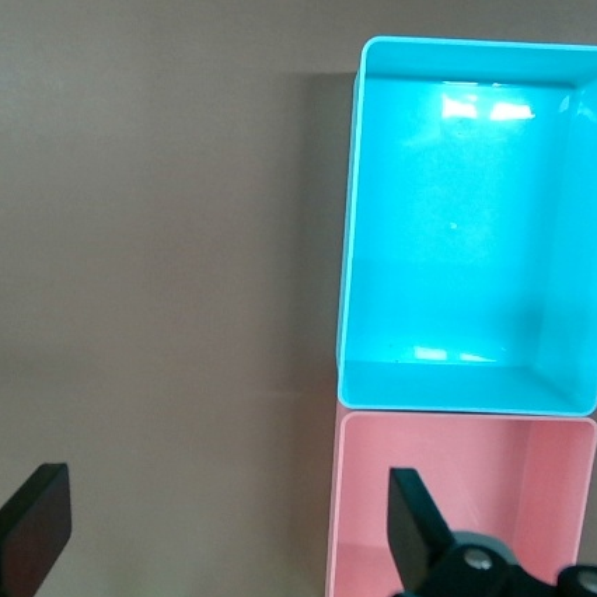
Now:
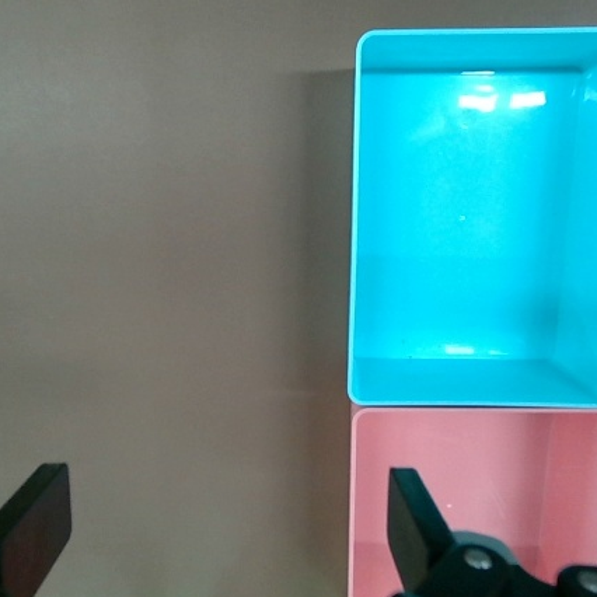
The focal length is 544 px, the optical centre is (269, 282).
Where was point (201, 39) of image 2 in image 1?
[201, 35]
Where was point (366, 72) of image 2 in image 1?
[369, 76]
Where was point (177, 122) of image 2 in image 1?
[173, 117]
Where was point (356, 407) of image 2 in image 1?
[345, 410]
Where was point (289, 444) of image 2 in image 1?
[273, 445]
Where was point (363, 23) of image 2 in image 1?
[365, 28]
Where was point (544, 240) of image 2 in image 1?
[532, 250]
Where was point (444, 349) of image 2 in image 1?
[431, 354]
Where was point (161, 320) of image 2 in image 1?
[149, 316]
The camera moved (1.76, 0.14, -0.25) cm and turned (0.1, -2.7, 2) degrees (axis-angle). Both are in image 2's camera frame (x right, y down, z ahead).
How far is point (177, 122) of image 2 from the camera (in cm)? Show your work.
In image 1: (173, 117)
Lens distortion: small
With the camera's turn undone = (173, 117) rotated by (-0.1, 2.7, -2) degrees = (194, 122)
Shift in x = 194 - 177 = 17 px
Pixels from centre = 194 - 269 = -75 px
Depth = (focal length · move right - pixels from centre · move ahead) / shift = (544 · 1.76 - (-75) · (-0.25)) / 17 = (957.44 - 18.75) / 17 = 938.69 / 17 = 55.2 cm
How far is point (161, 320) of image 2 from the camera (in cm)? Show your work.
In image 1: (149, 316)
Lens distortion: small
With the camera's turn undone = (149, 316) rotated by (-0.1, 2.7, -2) degrees = (177, 320)
Shift in x = 177 - 161 = 16 px
Pixels from centre = 177 - 269 = -92 px
Depth = (focal length · move right - pixels from centre · move ahead) / shift = (544 · 1.76 - (-92) · (-0.25)) / 16 = (957.44 - 23) / 16 = 934.44 / 16 = 58.4 cm
